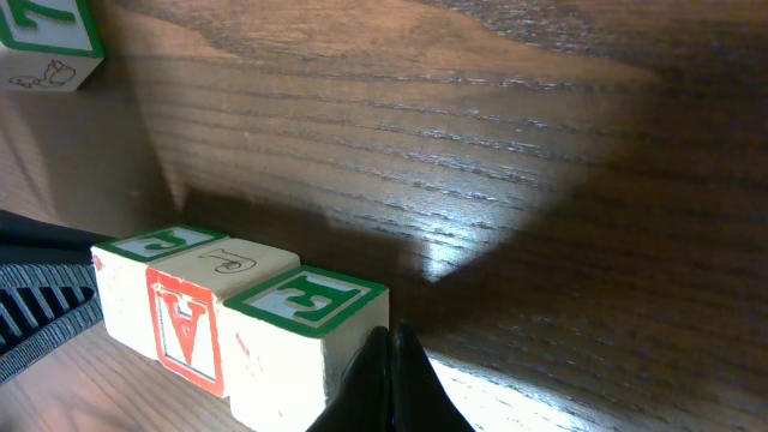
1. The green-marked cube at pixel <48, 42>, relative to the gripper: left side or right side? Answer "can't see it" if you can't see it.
Left.
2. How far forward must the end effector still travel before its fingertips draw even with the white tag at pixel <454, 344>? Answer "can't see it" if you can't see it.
can't see it
